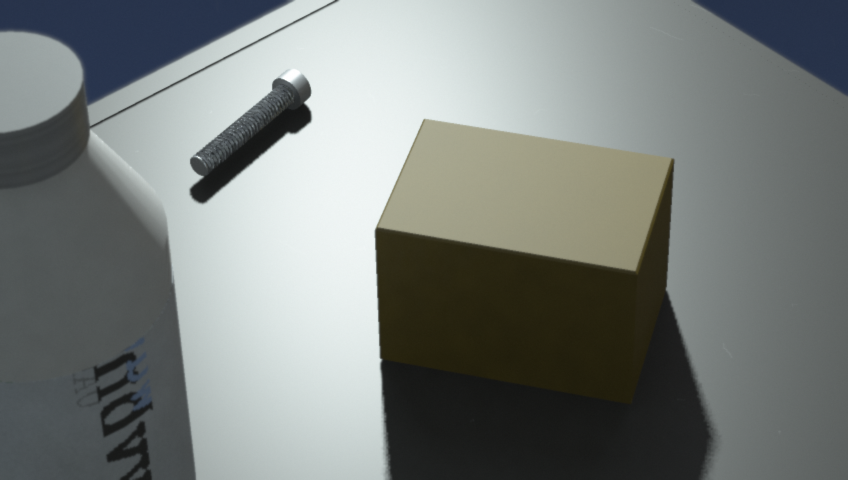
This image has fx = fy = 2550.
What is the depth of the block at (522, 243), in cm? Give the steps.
Physical span ≈ 5.6 cm
Opposite edges: (501, 380), (539, 137)
Apparent span = √((539 − 501)² + (380 − 137)²) = 246 px
Distance = focal length × physical span / apparent span = 2550 × 5.6 / 246 = 58.0 cm
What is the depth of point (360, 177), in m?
0.633
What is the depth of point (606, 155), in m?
0.574
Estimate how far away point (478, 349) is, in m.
0.573
